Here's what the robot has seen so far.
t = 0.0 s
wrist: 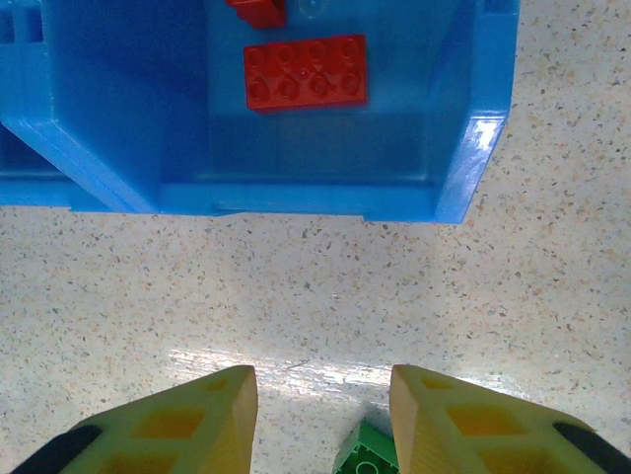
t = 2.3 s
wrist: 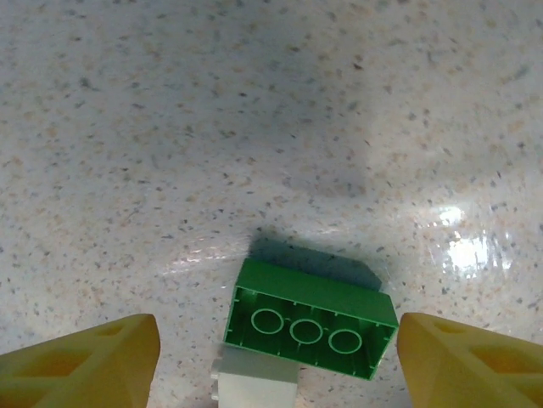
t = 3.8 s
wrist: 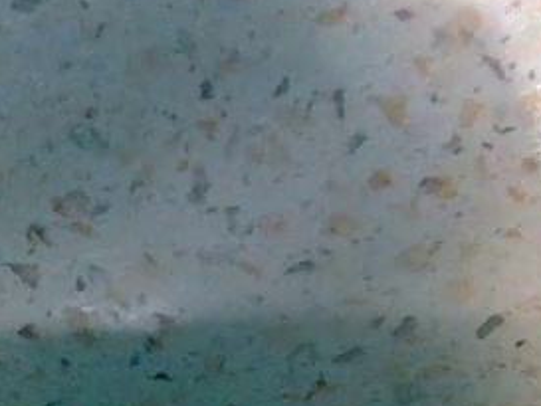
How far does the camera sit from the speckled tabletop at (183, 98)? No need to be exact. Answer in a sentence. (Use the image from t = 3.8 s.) The depth is 0.07 meters.
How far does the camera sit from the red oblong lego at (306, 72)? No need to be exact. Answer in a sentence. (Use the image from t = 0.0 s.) Its depth is about 0.20 meters.
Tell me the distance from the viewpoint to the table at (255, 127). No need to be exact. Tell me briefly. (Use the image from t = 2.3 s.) 0.12 meters from the camera.
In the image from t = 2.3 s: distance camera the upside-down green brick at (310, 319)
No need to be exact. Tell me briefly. Roughly 0.13 meters.
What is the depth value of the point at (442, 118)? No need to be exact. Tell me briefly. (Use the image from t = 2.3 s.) 0.11 meters or so.
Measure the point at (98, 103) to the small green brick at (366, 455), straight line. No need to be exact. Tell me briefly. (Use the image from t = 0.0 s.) Around 0.23 meters, point to point.
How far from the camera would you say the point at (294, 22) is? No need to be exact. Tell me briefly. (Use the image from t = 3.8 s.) Roughly 0.07 meters.
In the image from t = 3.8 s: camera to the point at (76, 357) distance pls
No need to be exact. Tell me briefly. 0.08 meters or so.
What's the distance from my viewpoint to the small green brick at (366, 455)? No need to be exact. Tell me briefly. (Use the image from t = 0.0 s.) About 0.23 meters.
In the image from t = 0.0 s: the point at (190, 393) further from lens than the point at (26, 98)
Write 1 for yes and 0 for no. 0
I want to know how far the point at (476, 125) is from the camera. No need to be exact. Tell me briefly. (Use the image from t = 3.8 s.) Around 0.08 meters.
